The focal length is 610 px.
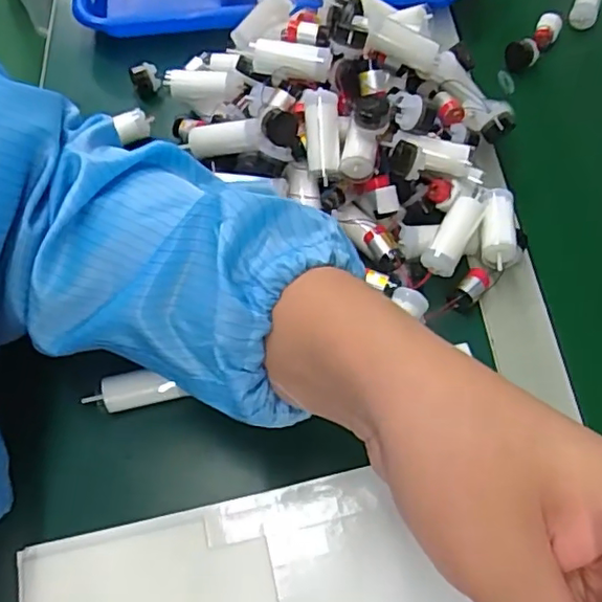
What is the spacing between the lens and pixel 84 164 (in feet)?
0.91

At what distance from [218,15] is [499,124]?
9.55 inches

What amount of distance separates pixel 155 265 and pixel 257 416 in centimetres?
7.6

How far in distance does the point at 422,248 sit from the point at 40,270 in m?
0.22

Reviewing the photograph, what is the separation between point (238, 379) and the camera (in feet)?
0.79

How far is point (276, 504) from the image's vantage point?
32.1 cm

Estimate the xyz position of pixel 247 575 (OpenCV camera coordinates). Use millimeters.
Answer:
(-27, 137, 309)

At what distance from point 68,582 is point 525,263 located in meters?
0.32

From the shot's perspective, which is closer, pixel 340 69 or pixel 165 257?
pixel 165 257

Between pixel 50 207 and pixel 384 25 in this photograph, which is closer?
pixel 50 207

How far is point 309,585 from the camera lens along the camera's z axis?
30.6 centimetres

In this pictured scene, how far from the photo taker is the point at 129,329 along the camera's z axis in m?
0.27

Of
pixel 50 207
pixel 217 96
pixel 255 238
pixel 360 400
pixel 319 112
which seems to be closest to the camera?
pixel 360 400

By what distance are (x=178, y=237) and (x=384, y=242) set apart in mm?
152

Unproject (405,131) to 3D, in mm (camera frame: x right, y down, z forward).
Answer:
(66, -106, 377)

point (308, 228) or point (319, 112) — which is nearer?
point (308, 228)

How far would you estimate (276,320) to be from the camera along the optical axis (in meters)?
0.24

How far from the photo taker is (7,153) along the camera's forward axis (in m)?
0.26

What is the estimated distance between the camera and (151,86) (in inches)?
18.33

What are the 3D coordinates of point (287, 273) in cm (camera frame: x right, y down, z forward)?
(-0.5, -1.1, 23.7)

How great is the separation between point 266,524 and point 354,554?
47mm

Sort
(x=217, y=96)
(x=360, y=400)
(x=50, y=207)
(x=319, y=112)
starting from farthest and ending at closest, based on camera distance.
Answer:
(x=217, y=96) > (x=319, y=112) > (x=50, y=207) > (x=360, y=400)

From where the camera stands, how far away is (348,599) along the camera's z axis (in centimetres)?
30.2
